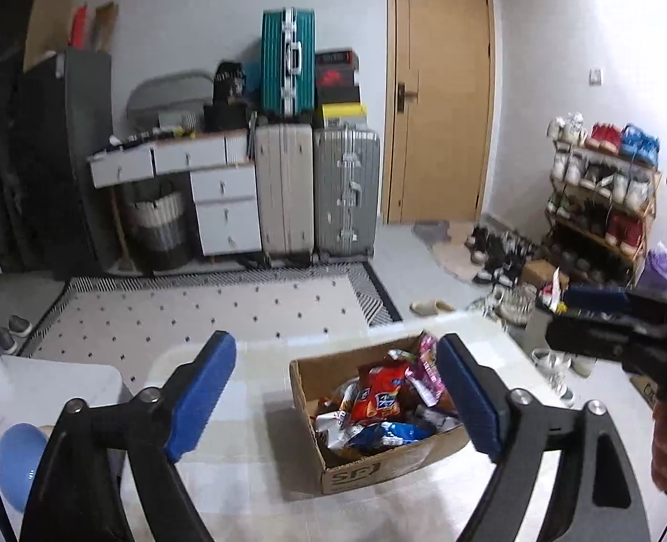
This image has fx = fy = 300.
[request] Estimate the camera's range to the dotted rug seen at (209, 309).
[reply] That's 1.38 meters.
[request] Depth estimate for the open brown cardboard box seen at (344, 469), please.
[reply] 0.26 meters or so.
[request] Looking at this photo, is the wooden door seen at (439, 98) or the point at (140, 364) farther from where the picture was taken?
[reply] That's the wooden door seen at (439, 98).
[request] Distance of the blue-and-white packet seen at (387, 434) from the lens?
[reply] The depth is 0.29 meters.
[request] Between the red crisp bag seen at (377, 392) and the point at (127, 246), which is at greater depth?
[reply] The point at (127, 246), I'd say.
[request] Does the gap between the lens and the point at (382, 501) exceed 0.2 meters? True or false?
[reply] True.
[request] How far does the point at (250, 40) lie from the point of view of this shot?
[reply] 1.48 meters.
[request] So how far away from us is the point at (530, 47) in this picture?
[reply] Roughly 1.48 meters from the viewpoint.
